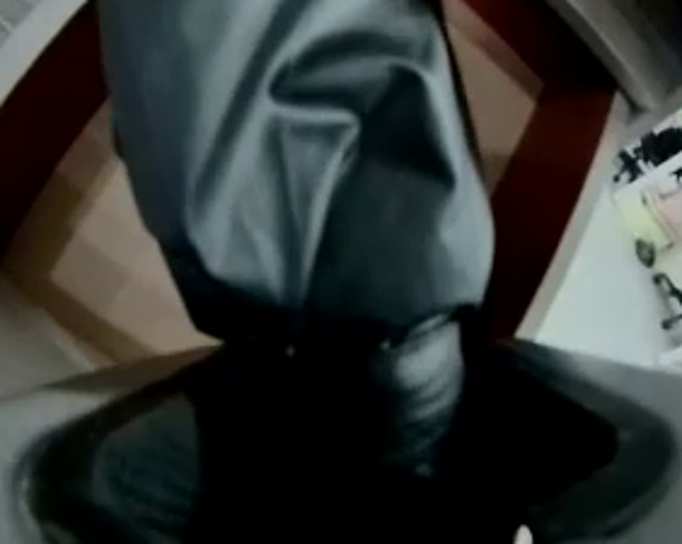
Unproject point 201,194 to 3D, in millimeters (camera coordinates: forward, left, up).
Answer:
(68, 28, 14)

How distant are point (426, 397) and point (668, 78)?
0.175 meters

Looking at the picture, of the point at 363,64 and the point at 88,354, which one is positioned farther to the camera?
the point at 88,354

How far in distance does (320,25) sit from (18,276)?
15.1cm

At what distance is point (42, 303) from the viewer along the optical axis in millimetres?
128

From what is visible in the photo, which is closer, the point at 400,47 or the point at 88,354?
the point at 400,47

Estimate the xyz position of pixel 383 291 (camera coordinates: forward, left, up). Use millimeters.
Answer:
(83, -9, -4)

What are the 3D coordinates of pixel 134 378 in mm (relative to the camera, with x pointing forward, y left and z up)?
(76, 44, -25)

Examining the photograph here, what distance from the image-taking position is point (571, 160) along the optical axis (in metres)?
0.147

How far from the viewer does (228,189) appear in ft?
0.229

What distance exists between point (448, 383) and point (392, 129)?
65mm

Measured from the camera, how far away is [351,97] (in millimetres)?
70

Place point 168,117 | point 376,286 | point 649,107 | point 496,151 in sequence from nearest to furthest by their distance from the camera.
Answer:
point 168,117 < point 376,286 < point 649,107 < point 496,151

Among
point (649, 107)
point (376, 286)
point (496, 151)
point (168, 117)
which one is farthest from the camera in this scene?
point (496, 151)

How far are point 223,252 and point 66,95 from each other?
8.6 centimetres

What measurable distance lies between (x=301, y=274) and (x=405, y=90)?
0.046 m

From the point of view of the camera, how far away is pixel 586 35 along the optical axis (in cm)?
11.2

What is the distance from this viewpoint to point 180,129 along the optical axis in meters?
0.062

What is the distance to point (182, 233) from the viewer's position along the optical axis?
0.231ft

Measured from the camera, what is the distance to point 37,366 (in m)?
0.106

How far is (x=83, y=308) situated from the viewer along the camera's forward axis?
0.134 metres

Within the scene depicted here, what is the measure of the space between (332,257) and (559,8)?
0.136 m

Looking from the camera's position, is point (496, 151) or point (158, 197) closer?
point (158, 197)
